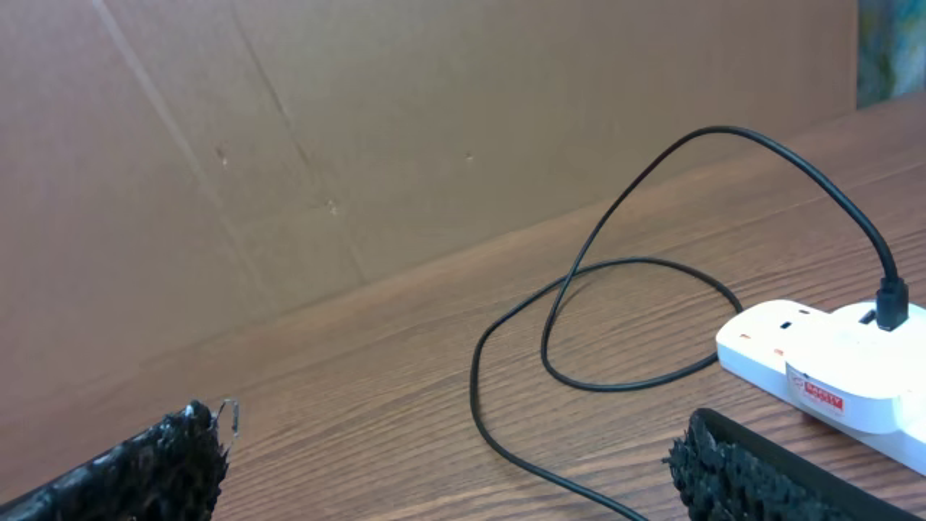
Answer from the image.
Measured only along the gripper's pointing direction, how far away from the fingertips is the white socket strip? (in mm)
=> about 114 mm
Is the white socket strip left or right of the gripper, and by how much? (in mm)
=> 184 mm to the right
